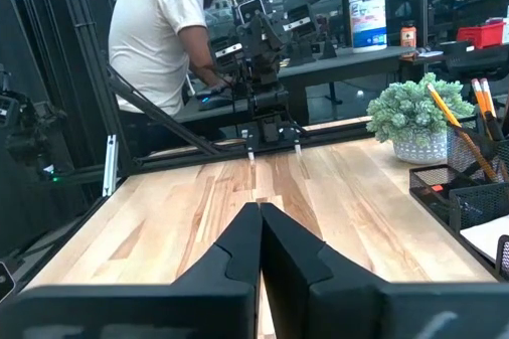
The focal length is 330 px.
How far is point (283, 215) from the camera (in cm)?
9.3
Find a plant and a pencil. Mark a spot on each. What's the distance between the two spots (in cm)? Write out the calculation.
Plant: at (408, 118), depth ≈ 50.3 cm
Pencil: at (442, 106), depth ≈ 46.0 cm
Gap across the image ≈ 2.7 cm
Depth gap = 50.3 − 46.0 = 4.3 cm
Distance = √(gap across the image² + depth gap²) = √(2.7² + 4.3²) = 5.1 cm
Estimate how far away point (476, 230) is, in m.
0.346
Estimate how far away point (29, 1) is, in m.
2.355
